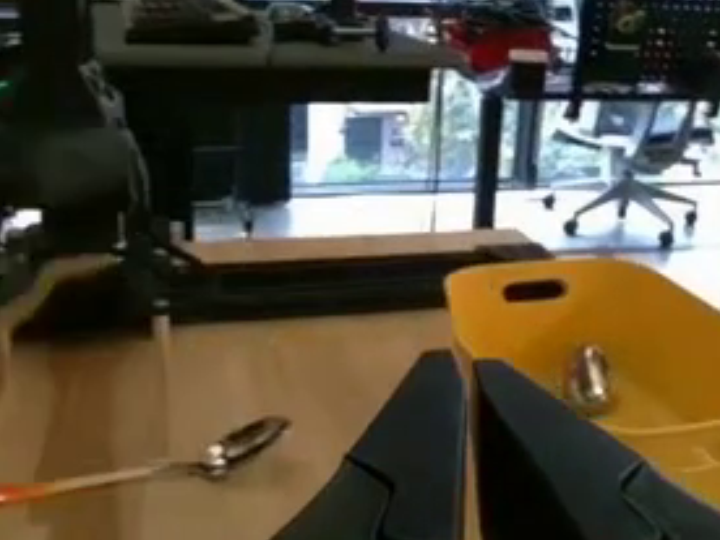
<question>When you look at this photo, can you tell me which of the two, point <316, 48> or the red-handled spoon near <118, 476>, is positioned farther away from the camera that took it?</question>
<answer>My answer is point <316, 48>.</answer>
